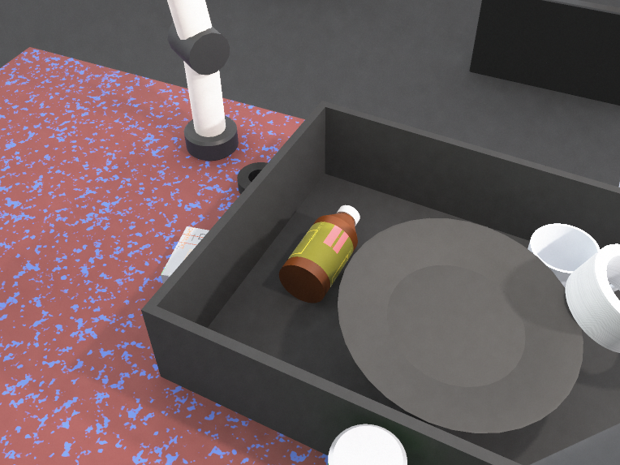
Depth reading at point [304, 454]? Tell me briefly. Roughly 708 mm.
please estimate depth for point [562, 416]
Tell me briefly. Roughly 732 mm.
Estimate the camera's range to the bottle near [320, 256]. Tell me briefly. About 817 mm.
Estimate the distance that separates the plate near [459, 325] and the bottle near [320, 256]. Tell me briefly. About 188 mm, straight-line.
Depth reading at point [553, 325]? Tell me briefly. Roughly 715 mm.
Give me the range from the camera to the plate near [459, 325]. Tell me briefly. 713 mm, roughly.
